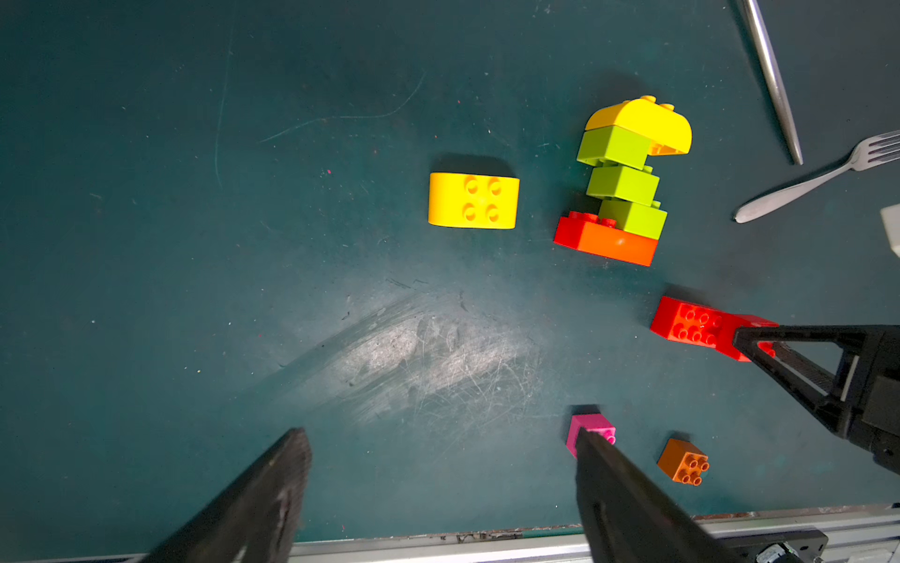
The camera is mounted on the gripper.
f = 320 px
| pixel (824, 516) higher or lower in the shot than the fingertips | lower |
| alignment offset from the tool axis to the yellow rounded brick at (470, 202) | 17 mm to the right, 33 mm up |
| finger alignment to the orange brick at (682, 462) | 236 mm to the right, 211 mm down |
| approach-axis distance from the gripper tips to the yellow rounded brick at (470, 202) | 139 mm |
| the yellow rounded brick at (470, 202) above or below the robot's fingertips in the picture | above |
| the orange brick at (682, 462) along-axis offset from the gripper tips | 136 mm |
